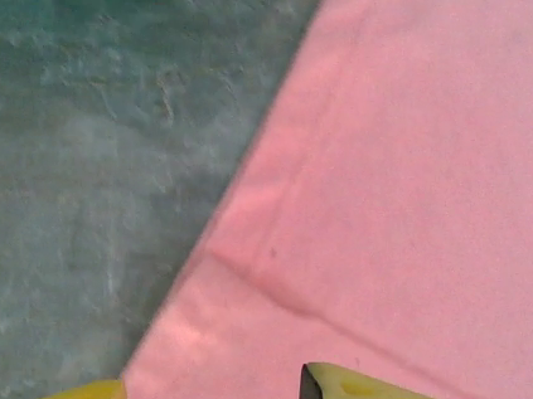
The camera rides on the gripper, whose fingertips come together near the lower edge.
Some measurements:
how far till the fingertips are even with the pink cloth @ <440, 156>
=> 10.9 centimeters.
Need to align with the pink cloth @ <440, 156>: what's my horizontal and vertical correction?
=> 8.6 centimeters to the right, 0.8 centimeters up.
